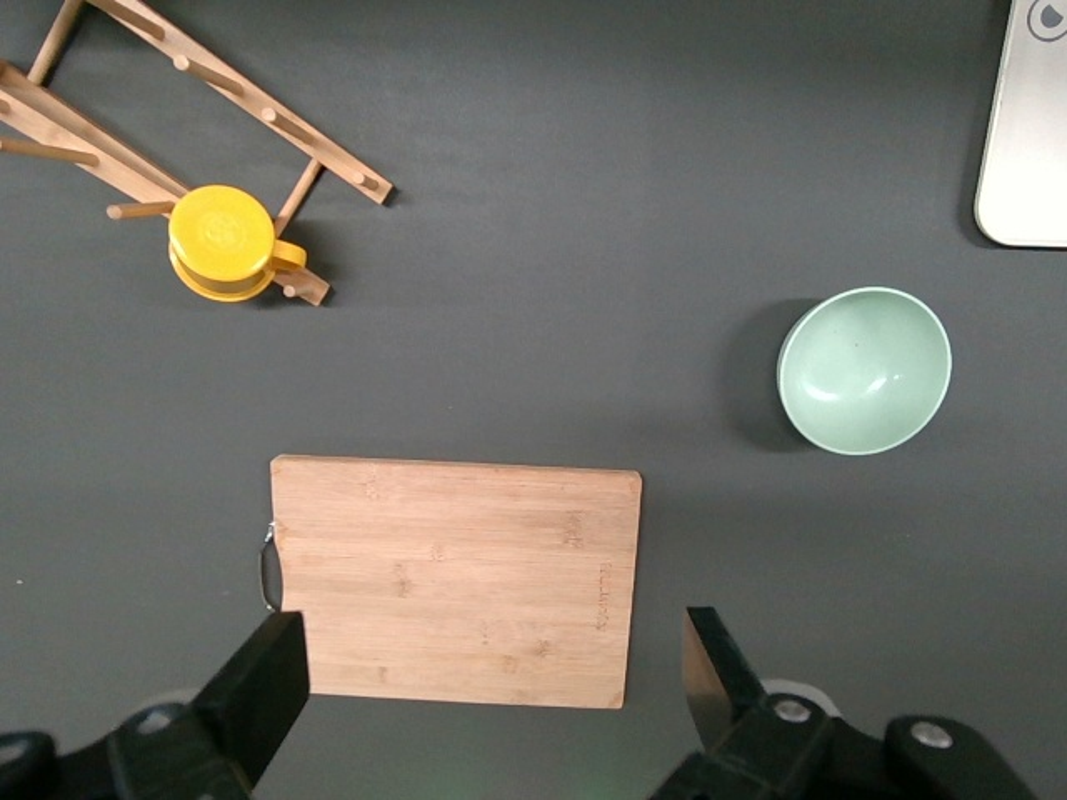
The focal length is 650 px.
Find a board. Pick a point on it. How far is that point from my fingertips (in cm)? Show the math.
Where the fingertips would meet: at (498, 651), depth ≈ 16.4 cm
Board: at (445, 582), depth ≈ 59.7 cm
Forward = object depth - fingertip depth = 59.7 - 16.4 = 43.3 cm
Right of the fingertips ≈ -7.5 cm
Down from the fingertips ≈ 10.0 cm
Straight-line distance = sqrt(forward^2 + right^2 + down^2) = sqrt(43.3^2 + (-7.5)^2 + 10.0^2) = 45.1 cm
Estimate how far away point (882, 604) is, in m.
0.61
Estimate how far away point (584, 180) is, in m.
0.53
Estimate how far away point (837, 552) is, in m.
0.60
